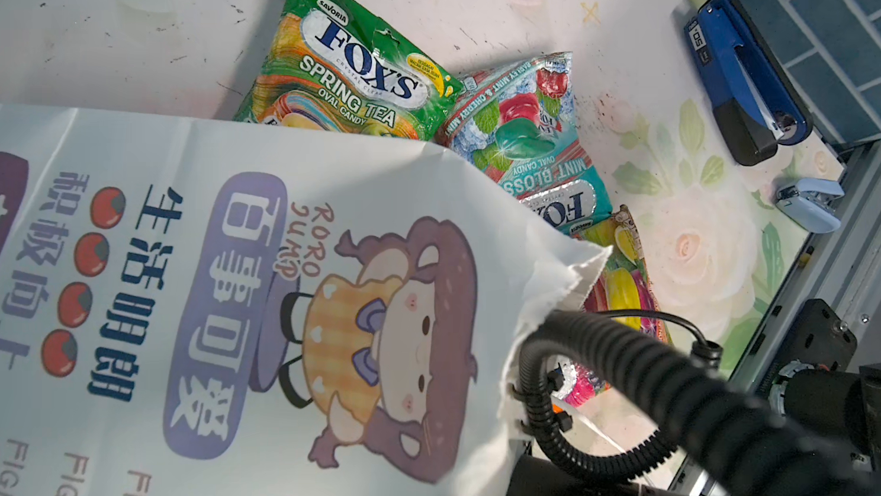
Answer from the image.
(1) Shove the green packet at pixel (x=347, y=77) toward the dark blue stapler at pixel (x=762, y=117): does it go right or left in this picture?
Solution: Right.
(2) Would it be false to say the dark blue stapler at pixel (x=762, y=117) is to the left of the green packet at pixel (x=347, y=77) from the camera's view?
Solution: Yes.
